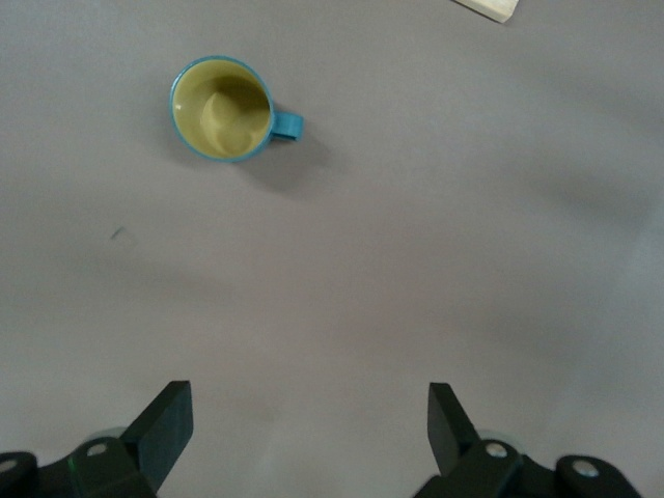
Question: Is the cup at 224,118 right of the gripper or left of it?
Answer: left

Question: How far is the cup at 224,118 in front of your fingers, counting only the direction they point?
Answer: ~26 cm

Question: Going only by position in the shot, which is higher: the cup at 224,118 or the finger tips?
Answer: the cup at 224,118

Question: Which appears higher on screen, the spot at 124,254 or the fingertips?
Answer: the spot at 124,254

